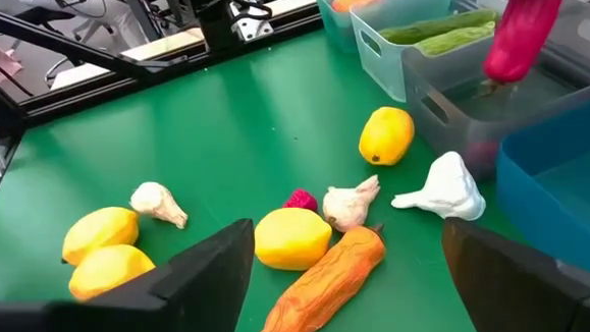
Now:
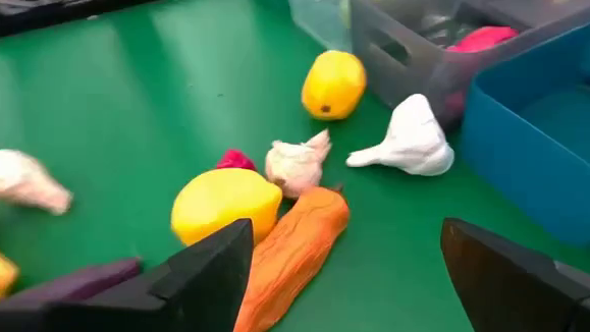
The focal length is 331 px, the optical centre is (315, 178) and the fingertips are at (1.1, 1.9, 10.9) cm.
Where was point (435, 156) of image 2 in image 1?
[463, 207]
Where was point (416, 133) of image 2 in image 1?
[447, 187]
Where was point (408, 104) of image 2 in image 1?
[443, 160]
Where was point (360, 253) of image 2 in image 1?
[392, 282]
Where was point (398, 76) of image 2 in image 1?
[440, 131]
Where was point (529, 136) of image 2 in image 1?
[543, 199]
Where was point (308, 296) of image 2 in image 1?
[346, 311]
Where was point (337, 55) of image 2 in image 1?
[389, 111]
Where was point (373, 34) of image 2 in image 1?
[419, 93]
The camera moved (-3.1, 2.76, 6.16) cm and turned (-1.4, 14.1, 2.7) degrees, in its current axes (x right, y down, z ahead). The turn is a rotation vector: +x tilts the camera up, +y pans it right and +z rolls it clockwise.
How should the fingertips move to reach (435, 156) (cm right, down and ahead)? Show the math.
Same point in image 1: (463, 207)
Lens distortion: small
Corrected for the turn = (463, 207) rotated by (1.4, -14.1, -2.7) degrees = (374, 192)
Shift in x = 374 - 435 = -61 px
Pixels from centre = 374 - 315 = 59 px
Depth = (focal length * move right - pixels from centre * move ahead) / shift = (331 * (-3.1) - 59 * 6.16) / (-61) = (-1026.1 - 363.44) / (-61) = -1389.54 / (-61) = 22.8 cm
Right of the camera = (x - centre x) * depth / focal length = (435 - 315) * 22.8 / 331 = 8.3 cm
Down from the camera = (y - centre y) * depth / focal length = (156 - 178) * 22.8 / 331 = -1.5 cm
Offset = (right, down, depth) - fingertips = (8.3, -1.5, 22.8) - (1.1, 1.9, 10.9) = (7.2, -3.4, 11.9) cm
Between the fingers? no
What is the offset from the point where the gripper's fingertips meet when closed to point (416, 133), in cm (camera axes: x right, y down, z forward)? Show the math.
Same point in image 1: (447, 187)
Lens distortion: small
Corrected for the turn = (447, 187) rotated by (1.4, -14.1, -2.7) degrees = (359, 175)
Shift in x = 359 - 416 = -57 px
Pixels from centre = 359 - 315 = 44 px
Depth = (focal length * move right - pixels from centre * move ahead) / shift = (331 * (-3.1) - 44 * 6.16) / (-57) = (-1026.1 - 271.04) / (-57) = -1297.14 / (-57) = 22.8 cm
Right of the camera = (x - centre x) * depth / focal length = (416 - 315) * 22.8 / 331 = 7.0 cm
Down from the camera = (y - centre y) * depth / focal length = (133 - 178) * 22.8 / 331 = -3.1 cm
Offset = (right, down, depth) - fingertips = (7.0, -3.1, 22.8) - (1.1, 1.9, 10.9) = (5.9, -5.0, 11.9) cm
Between the fingers? no
